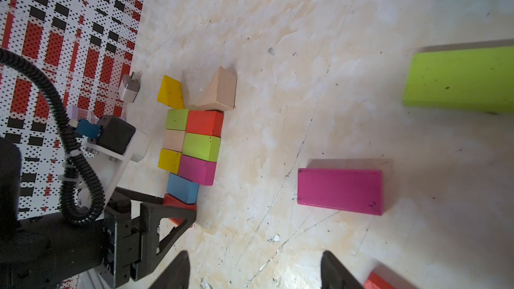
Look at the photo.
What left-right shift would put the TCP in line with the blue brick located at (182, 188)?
left: 9.7 cm
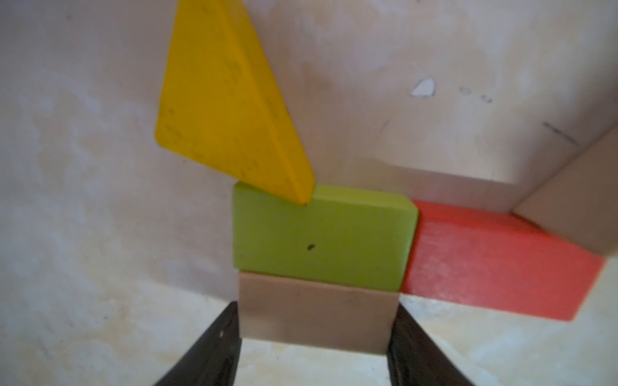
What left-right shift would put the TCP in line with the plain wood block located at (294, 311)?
left: 0.7 cm
